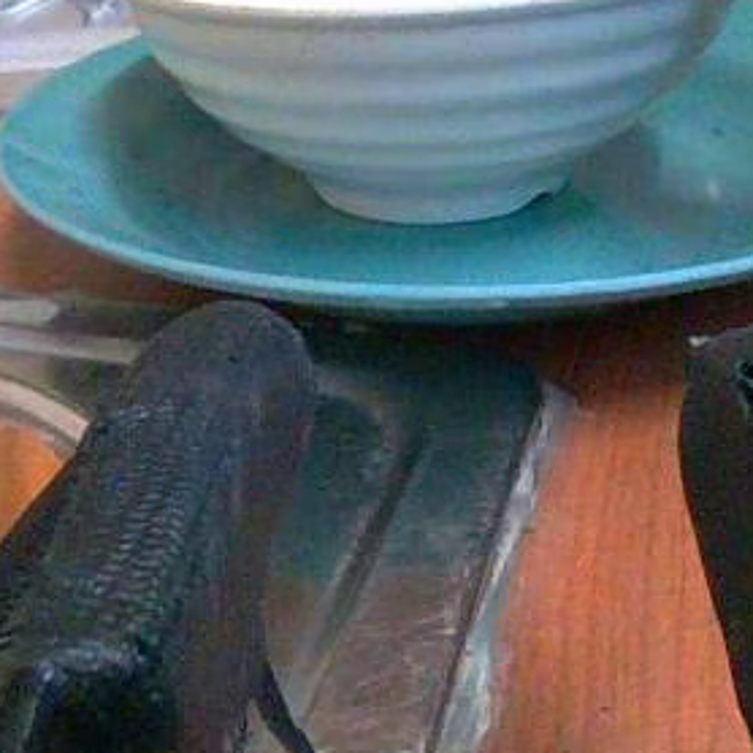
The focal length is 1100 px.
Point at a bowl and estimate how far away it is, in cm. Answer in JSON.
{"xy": [423, 44], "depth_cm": 19.9}
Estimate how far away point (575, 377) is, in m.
0.217
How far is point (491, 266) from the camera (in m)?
0.249
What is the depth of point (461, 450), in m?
0.196
